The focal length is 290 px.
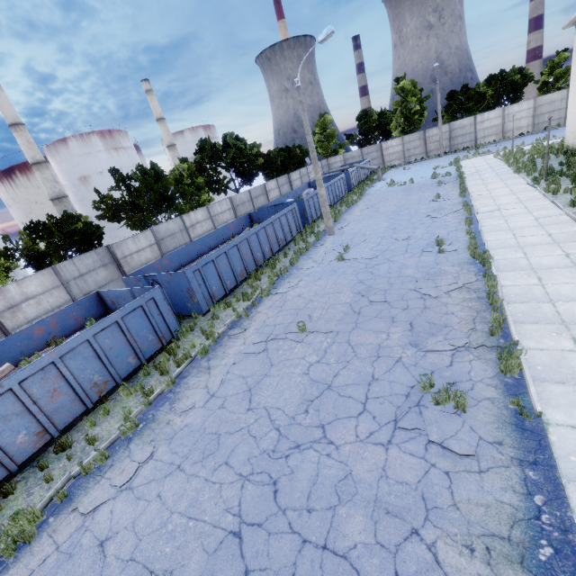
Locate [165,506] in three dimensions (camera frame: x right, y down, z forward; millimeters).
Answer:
(-2334, 4147, 5473)

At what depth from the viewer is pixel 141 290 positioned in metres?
11.4

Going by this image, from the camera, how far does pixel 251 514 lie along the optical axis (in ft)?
16.1

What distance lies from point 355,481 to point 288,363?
3743mm

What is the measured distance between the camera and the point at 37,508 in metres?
6.06

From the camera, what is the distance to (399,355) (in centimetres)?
736

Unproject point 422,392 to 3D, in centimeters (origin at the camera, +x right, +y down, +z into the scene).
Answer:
(287, 224, 614)

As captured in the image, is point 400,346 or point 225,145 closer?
point 400,346

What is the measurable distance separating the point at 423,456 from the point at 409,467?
32 cm

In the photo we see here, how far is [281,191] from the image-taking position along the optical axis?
109 ft

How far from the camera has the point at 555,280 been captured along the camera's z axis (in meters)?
8.31

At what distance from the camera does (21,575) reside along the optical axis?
5062mm

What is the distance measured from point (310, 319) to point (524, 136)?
4156 centimetres

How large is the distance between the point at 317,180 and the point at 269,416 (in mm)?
14719

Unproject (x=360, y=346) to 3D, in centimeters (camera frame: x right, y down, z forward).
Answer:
(203, 165, 806)

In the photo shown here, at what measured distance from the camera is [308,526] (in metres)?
4.53

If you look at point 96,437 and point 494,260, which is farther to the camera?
point 494,260

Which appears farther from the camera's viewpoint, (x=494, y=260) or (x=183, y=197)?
(x=183, y=197)

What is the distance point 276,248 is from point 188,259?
5.46 m

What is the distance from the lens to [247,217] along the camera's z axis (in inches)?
902

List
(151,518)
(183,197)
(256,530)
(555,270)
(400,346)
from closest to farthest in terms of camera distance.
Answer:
(256,530) < (151,518) < (400,346) < (555,270) < (183,197)

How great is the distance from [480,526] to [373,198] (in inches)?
1006

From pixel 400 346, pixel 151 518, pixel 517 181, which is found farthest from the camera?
pixel 517 181
